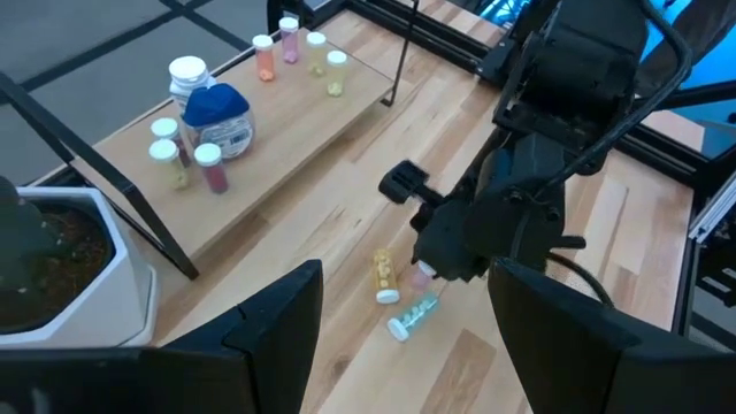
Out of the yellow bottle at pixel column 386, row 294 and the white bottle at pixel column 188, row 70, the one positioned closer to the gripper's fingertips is the yellow bottle.
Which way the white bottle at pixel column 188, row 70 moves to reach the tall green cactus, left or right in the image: left.
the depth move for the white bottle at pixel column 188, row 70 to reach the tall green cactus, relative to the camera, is closer
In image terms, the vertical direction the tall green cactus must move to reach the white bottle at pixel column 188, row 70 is up.
